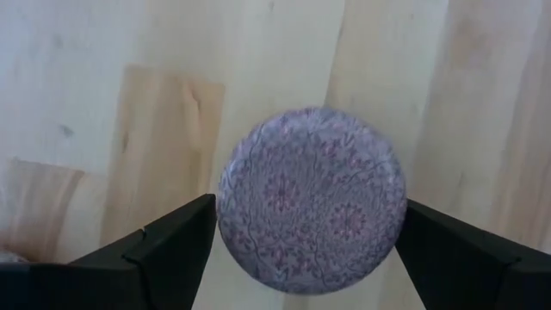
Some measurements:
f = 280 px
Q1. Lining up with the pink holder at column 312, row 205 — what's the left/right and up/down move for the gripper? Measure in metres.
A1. Right 0.000 m; up 0.012 m.

